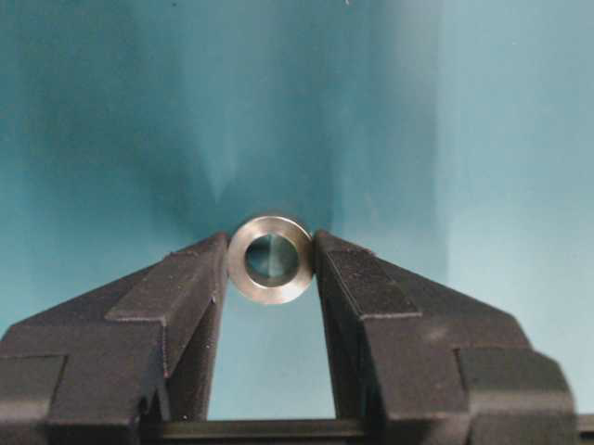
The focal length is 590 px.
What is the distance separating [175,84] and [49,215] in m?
0.050

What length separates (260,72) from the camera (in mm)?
158

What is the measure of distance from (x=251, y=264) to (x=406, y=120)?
58 mm

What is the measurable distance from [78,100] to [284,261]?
0.071 meters

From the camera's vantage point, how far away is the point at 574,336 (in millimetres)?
170

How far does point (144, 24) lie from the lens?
0.511 ft

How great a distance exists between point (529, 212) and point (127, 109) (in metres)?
0.114

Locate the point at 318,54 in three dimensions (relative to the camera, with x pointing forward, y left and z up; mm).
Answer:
(158, -9, 44)

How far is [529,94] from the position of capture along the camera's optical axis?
160mm

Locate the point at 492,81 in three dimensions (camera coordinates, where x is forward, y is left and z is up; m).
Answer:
(0.160, -0.056, 0.037)

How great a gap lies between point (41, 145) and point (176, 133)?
0.037 meters

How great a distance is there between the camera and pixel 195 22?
15.6 centimetres

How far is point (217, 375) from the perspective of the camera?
6.68 inches

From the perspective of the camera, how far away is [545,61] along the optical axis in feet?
0.523

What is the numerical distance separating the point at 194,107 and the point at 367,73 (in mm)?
47

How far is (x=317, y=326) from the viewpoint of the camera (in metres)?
0.168

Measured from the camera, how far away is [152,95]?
0.158 metres

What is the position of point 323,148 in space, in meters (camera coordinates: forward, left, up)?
(0.161, -0.010, 0.019)
